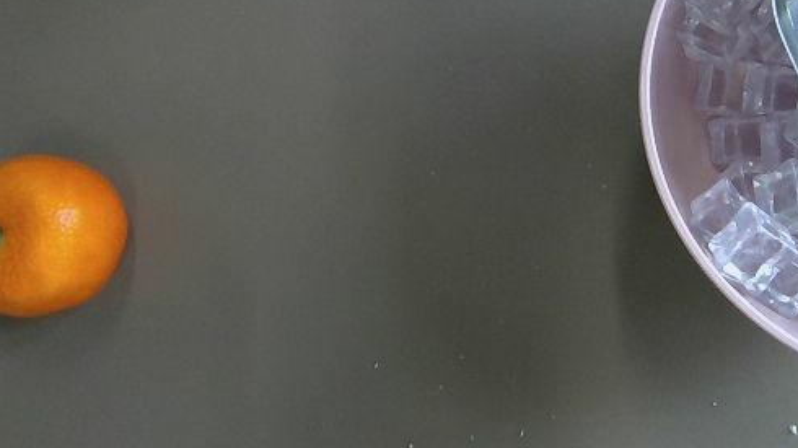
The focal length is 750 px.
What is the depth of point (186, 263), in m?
0.367
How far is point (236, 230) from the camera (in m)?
0.368
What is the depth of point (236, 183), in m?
0.371
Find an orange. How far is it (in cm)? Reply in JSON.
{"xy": [48, 217], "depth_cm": 32.3}
